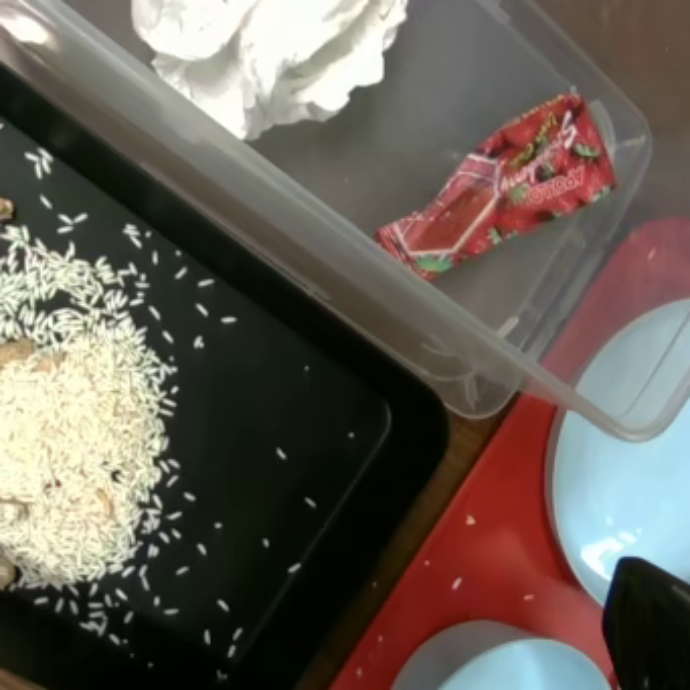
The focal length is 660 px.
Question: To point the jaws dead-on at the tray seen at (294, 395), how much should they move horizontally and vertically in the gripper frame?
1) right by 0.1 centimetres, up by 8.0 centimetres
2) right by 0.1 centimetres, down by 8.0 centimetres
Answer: 2)

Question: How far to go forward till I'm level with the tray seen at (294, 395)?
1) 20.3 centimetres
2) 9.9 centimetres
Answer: 1)

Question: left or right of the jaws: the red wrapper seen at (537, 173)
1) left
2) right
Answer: 2)

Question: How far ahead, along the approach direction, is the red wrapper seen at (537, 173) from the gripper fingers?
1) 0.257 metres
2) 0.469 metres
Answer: 1)

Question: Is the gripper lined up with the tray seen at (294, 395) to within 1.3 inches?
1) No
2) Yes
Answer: 1)

